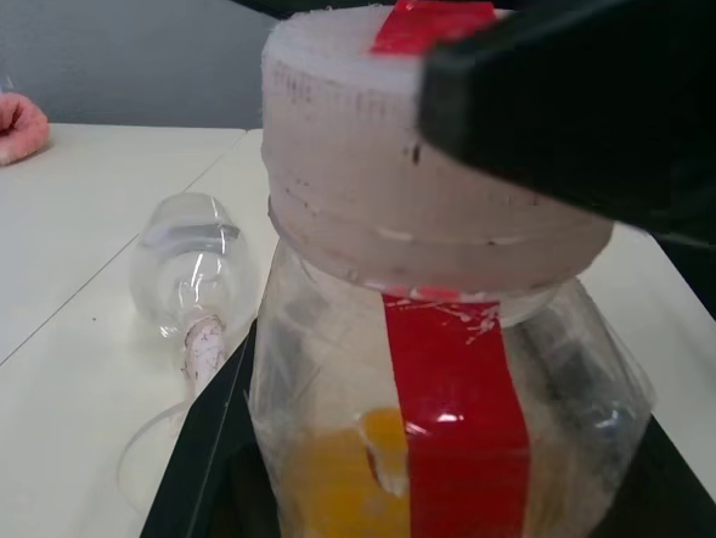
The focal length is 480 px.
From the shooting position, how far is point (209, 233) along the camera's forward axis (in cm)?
24.8

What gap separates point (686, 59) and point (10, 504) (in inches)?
9.98

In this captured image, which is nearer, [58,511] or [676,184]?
[676,184]

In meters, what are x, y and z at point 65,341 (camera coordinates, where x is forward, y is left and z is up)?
(0.269, 0.167, -0.041)

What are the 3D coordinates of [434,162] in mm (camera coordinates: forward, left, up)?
(60, -10, 13)

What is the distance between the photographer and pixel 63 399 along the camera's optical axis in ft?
0.77

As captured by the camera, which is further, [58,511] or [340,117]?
[58,511]

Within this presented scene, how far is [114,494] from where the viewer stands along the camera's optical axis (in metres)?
0.19

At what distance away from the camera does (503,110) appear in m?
0.04

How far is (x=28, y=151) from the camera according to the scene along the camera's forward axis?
0.51 metres

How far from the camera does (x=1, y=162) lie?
50.0 cm

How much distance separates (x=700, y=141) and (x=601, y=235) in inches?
1.08

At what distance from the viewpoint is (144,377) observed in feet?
0.80

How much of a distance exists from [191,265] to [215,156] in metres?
0.29

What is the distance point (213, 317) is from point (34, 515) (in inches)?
4.10

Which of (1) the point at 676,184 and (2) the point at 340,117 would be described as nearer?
(1) the point at 676,184

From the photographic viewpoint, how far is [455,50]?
46mm
